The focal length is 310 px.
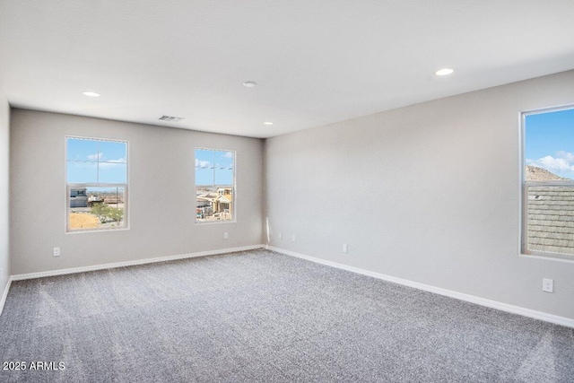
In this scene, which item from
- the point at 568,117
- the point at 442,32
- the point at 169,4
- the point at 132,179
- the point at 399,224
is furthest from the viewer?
the point at 132,179

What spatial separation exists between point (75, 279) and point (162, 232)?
1.49 metres

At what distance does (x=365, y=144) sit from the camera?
189 inches

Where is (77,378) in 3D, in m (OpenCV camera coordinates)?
(-1.41, 1.26, 2.10)

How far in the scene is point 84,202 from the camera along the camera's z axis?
16.2 feet

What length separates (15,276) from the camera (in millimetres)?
4309

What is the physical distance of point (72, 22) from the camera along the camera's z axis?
83.8 inches

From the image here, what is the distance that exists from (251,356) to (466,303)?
2.56 m

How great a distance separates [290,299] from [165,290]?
161 centimetres

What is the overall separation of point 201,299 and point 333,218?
8.41ft

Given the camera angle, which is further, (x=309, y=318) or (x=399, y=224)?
(x=399, y=224)

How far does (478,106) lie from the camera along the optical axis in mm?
3543

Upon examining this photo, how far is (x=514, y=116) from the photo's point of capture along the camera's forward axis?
328 centimetres

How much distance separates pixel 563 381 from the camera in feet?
6.94

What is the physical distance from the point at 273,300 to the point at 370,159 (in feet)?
8.28

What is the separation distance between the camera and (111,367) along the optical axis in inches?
88.4

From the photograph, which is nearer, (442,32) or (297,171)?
(442,32)

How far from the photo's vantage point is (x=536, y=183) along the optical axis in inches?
126

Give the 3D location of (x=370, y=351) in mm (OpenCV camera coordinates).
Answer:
(666, 1268, 2479)

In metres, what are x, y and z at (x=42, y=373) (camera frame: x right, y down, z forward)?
(-1.70, 1.27, 2.17)

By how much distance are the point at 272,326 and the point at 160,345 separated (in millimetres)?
965

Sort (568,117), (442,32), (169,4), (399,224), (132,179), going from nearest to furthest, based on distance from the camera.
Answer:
(169,4)
(442,32)
(568,117)
(399,224)
(132,179)

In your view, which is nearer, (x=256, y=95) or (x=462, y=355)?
(x=462, y=355)
